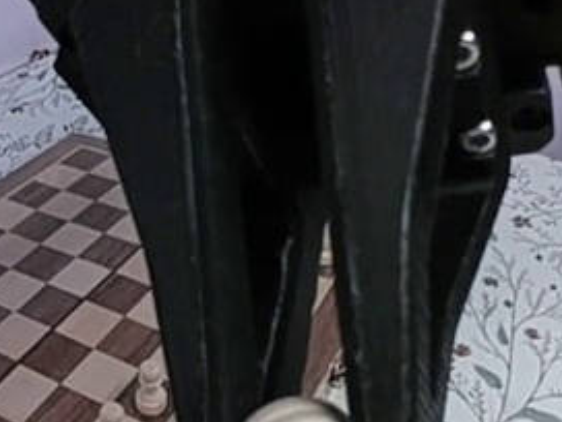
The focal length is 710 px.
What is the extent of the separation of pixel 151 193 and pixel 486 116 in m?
0.057

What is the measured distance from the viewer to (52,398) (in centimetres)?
33.2

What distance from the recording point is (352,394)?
7.8 centimetres

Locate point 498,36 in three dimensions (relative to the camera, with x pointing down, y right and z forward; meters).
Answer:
(-0.032, 0.039, 0.120)

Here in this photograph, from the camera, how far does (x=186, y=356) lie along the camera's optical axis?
0.277 feet

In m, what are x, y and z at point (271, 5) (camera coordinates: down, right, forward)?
(-0.032, -0.002, 0.106)

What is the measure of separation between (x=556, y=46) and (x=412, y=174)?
0.062 m

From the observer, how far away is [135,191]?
92 mm

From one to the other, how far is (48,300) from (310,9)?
0.344 meters

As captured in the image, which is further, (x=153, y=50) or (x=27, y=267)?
(x=27, y=267)

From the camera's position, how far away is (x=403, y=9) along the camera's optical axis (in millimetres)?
85

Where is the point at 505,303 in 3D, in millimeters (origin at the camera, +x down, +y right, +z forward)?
(63, 154, 466)

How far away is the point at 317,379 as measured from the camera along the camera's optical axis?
36.3 centimetres

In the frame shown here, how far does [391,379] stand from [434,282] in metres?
0.035

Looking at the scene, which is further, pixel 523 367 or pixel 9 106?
pixel 9 106

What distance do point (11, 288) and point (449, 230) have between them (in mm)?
345

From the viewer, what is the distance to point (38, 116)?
25.82 inches

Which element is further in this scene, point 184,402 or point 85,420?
point 85,420

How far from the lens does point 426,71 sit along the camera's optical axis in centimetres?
8.3

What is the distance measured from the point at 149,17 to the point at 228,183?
27 mm

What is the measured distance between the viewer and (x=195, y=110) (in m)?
0.092

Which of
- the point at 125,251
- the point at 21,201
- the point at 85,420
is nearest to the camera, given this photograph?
the point at 85,420

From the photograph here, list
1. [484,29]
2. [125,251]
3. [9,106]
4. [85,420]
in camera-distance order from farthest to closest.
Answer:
[9,106]
[125,251]
[85,420]
[484,29]
